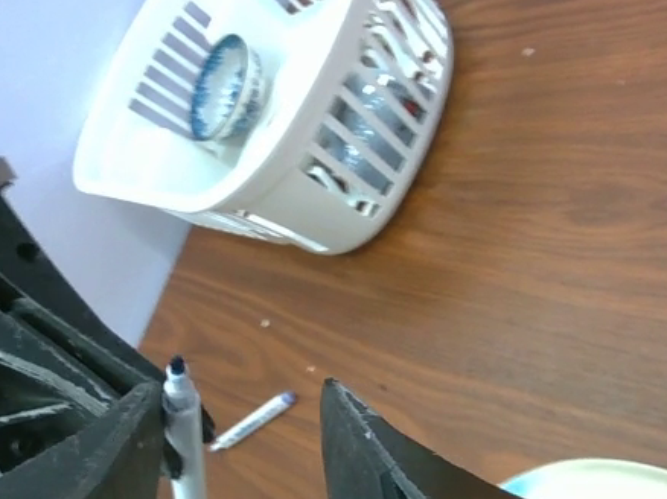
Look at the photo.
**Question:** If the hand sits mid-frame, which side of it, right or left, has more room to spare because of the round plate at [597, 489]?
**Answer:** Left

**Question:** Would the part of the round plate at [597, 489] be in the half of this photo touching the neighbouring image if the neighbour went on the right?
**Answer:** Yes

